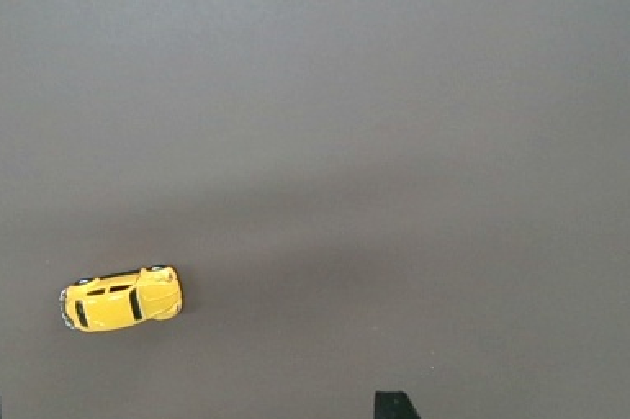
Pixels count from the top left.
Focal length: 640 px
required lateral move for the yellow beetle car located at (120, 298) ... left
camera range to the yellow beetle car located at (120, 298) ... 56 centimetres
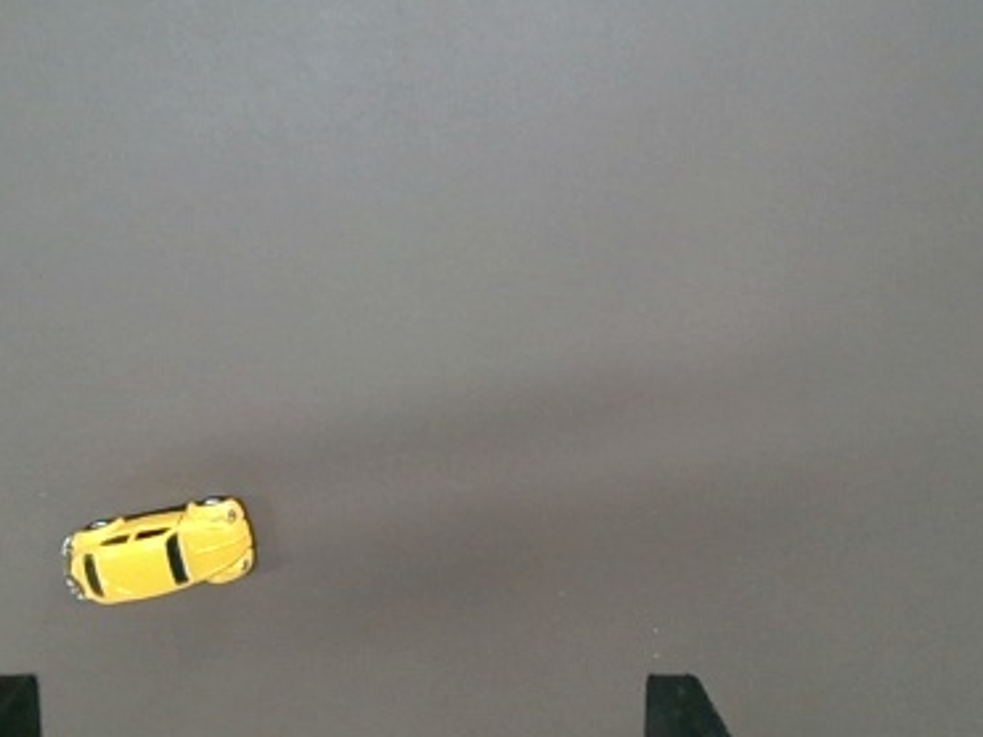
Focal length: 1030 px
required lateral move for the car located at (160, 552) ... left
camera range to the car located at (160, 552) ... 58 centimetres
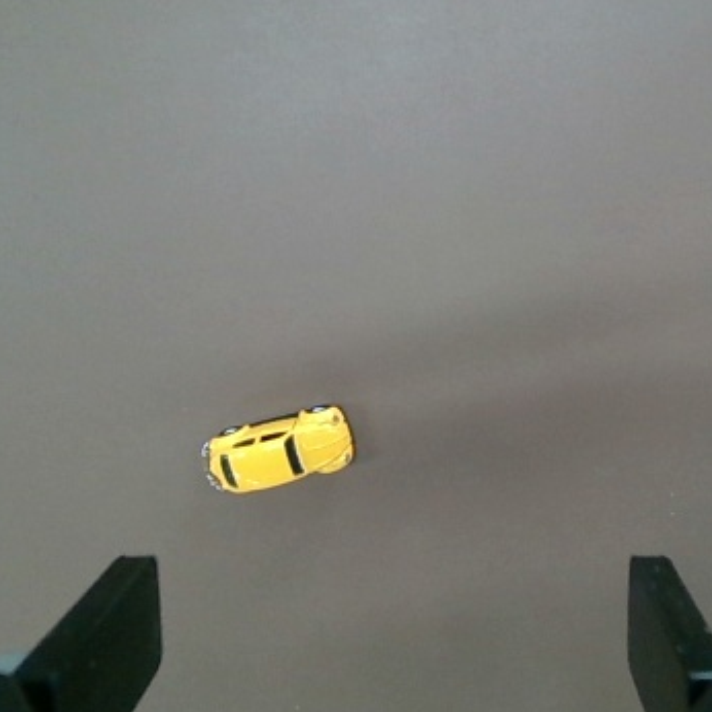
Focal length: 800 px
required lateral move for the yellow beetle car located at (278, 449) ... left
camera range to the yellow beetle car located at (278, 449) ... 57 centimetres
